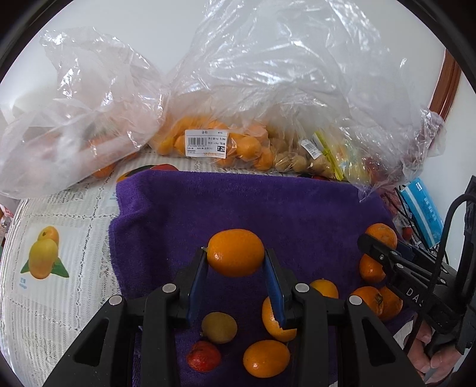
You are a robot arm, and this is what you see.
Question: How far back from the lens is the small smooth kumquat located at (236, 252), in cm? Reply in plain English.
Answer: The distance from the camera to the small smooth kumquat located at (236, 252) is 10.3 cm.

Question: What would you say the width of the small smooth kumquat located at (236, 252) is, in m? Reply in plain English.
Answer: The span of the small smooth kumquat located at (236, 252) from edge to edge is 0.035 m.

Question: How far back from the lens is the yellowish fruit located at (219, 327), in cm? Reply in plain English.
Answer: The z-distance from the camera to the yellowish fruit located at (219, 327) is 10.6 cm.

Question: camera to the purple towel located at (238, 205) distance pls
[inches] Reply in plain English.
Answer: The purple towel located at (238, 205) is at a depth of 7.7 in.

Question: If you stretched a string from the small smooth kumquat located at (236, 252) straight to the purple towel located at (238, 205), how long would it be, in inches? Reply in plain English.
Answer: The small smooth kumquat located at (236, 252) and the purple towel located at (238, 205) are 3.8 in apart.

